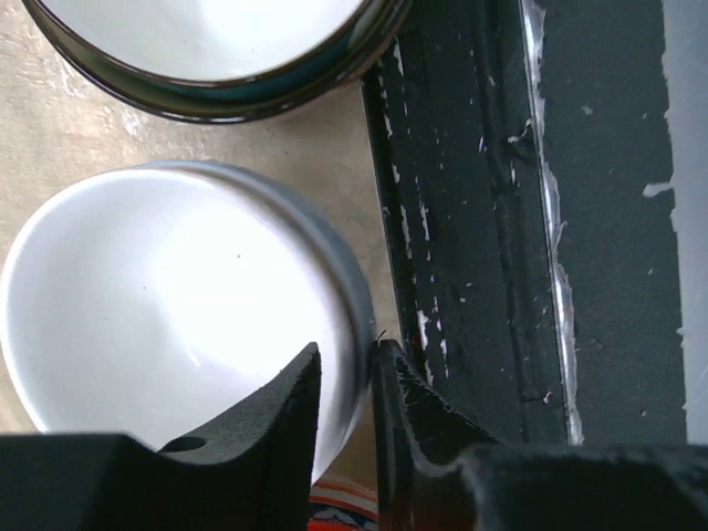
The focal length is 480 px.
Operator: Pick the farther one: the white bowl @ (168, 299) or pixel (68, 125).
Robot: Pixel (68, 125), it's more distant.
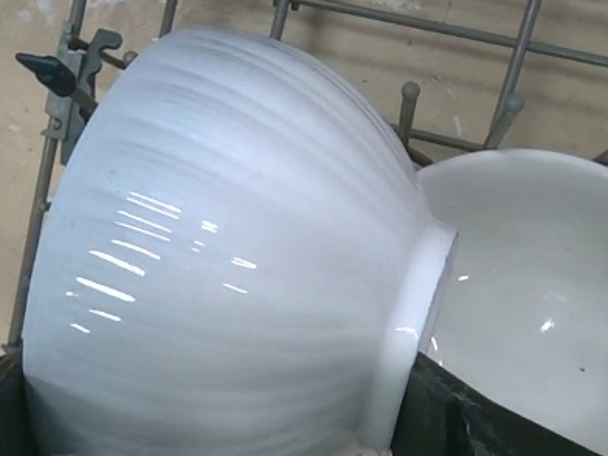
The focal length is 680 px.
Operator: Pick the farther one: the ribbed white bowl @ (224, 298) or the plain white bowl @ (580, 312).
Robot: The plain white bowl, it's more distant.
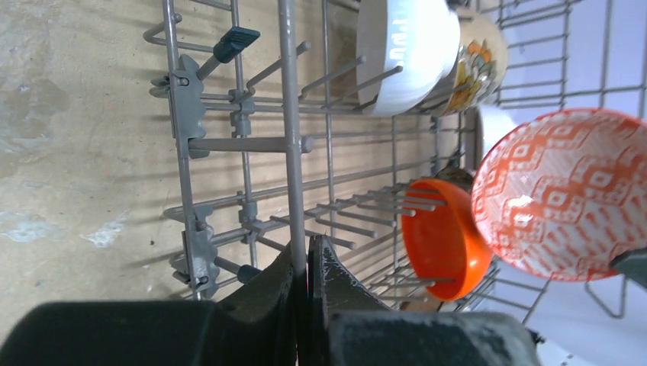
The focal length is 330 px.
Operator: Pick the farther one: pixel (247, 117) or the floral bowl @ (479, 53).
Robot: The floral bowl @ (479, 53), it's more distant.
